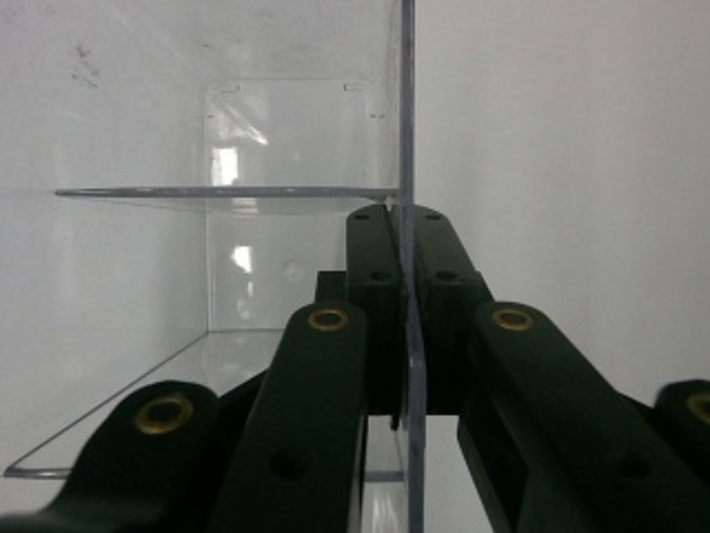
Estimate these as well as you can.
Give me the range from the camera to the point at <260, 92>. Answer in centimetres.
22.3
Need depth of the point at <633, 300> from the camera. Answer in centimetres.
20.5
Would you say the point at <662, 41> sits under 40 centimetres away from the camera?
yes
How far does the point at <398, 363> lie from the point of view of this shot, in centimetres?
8.4
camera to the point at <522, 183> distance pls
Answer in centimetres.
21.8
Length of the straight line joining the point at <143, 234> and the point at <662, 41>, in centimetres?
23.9
